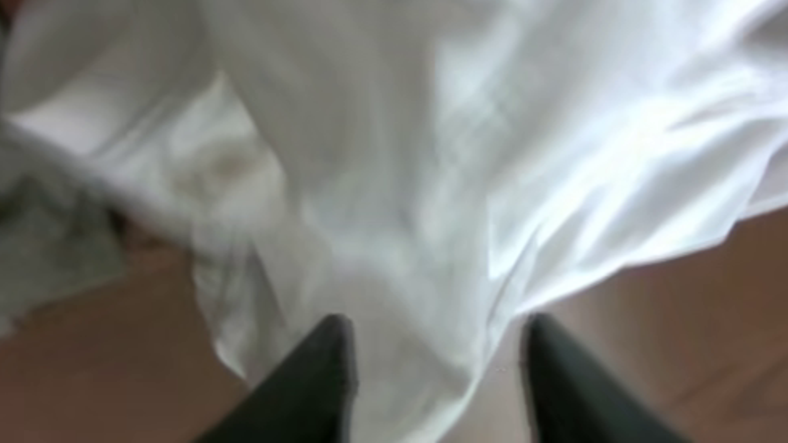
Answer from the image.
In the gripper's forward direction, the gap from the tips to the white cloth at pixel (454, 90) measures 7 centimetres.
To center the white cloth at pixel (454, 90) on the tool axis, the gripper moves 1 centimetre to the right and 2 centimetres up.
